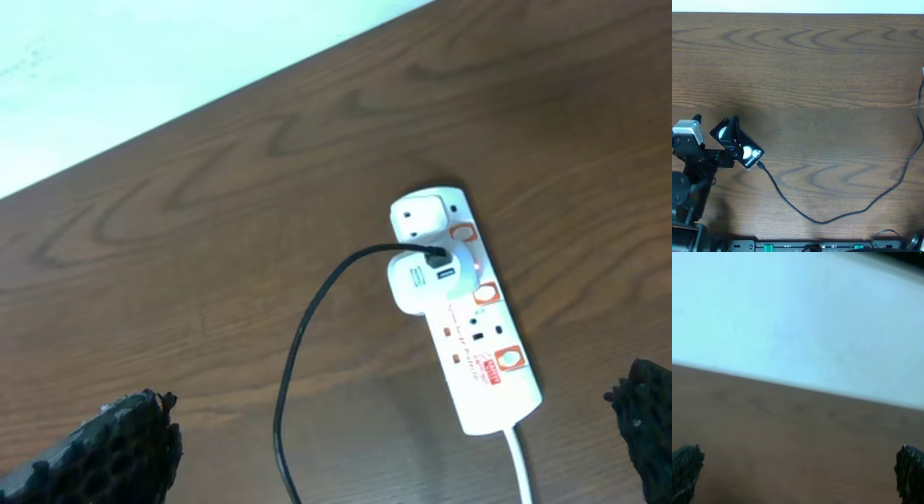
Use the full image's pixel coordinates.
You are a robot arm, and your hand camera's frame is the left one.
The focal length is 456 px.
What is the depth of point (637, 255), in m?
0.365
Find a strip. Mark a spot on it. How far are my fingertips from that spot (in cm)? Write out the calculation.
Where the fingertips would meet: at (375, 416), depth ≈ 9.5 cm
Strip: at (472, 330), depth ≈ 36.5 cm
Forward = object depth - fingertip depth = 36.5 - 9.5 = 27.0 cm
Right of the fingertips ≈ 7.7 cm
Down from the fingertips ≈ 2.9 cm
Total distance = √(forward² + right² + down²) = √(27.0² + 7.7² + 2.9²) = 28.2 cm
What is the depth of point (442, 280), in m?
0.348
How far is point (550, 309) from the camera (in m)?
0.375
